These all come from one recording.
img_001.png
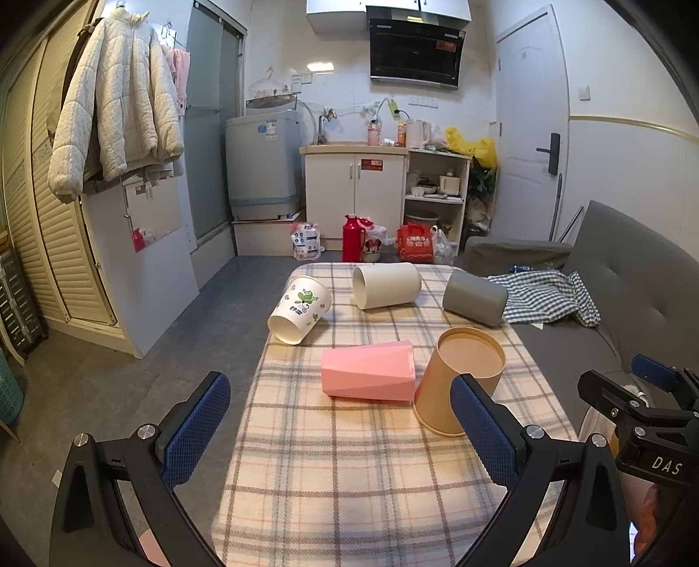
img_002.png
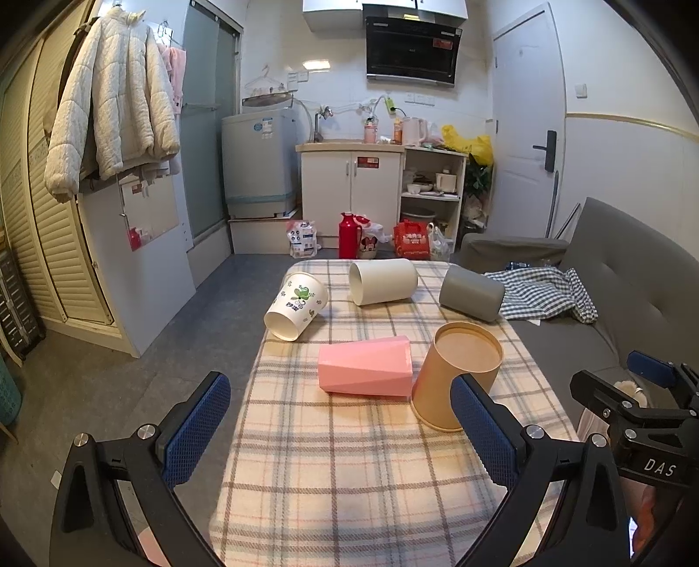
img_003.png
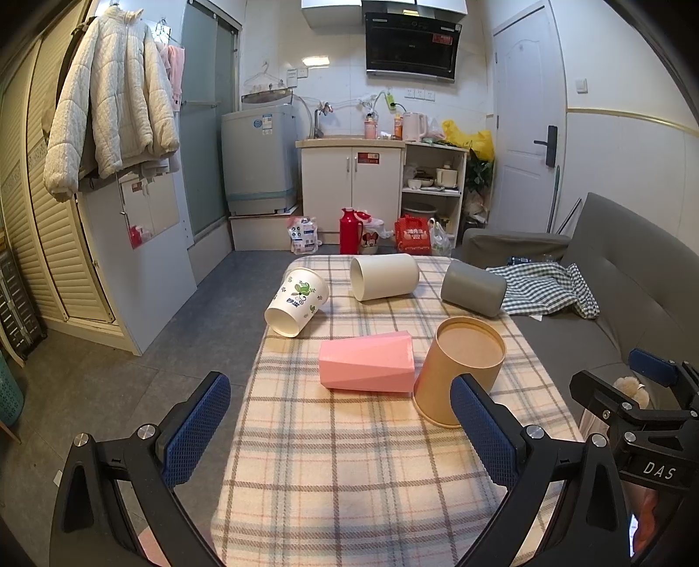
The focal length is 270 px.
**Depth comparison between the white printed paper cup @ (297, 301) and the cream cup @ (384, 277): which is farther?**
The cream cup.

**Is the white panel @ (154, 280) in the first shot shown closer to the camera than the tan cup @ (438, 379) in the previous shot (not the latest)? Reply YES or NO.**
NO.

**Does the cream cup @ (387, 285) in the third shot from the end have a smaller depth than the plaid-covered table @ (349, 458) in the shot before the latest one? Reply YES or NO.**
NO.

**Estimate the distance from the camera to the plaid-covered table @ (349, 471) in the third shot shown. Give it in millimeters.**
209 mm.

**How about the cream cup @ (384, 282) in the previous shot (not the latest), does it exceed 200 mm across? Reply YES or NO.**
NO.

